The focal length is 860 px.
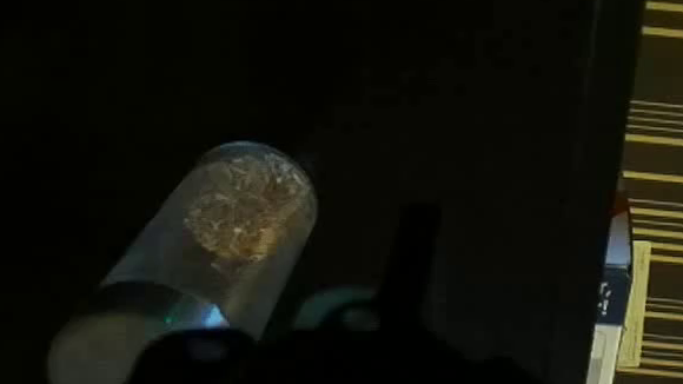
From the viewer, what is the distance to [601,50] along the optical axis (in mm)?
250

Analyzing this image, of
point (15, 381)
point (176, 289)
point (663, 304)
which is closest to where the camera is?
point (176, 289)

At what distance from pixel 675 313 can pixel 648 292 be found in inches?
0.97

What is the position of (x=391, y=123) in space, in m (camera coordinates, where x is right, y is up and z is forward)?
(0.016, 0.022, 0.280)

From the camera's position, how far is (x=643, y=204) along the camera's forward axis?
19.15 inches

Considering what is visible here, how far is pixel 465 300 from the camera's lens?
12.13 inches

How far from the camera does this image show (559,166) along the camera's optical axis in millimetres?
272

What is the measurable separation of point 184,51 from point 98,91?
0.034 metres

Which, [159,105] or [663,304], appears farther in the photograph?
[663,304]

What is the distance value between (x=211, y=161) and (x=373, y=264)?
6.6 centimetres

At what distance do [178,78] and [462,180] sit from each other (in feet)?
0.317

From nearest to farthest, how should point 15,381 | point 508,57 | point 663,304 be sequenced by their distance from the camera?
point 508,57
point 15,381
point 663,304

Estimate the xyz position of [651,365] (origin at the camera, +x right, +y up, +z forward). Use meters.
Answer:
(0.202, -0.115, 0.546)

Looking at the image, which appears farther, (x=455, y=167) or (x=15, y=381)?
(x=15, y=381)

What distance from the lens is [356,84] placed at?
0.276m

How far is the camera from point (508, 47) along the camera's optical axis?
25.7 centimetres

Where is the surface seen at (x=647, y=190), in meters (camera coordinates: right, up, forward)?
(0.177, 0.000, 0.481)

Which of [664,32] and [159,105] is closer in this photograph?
[159,105]

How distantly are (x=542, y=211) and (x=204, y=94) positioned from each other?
0.381 feet

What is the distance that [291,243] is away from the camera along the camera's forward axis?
0.934 ft

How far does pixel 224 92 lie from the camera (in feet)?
0.946

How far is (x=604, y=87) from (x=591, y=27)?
20mm

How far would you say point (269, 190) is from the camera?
11.23 inches
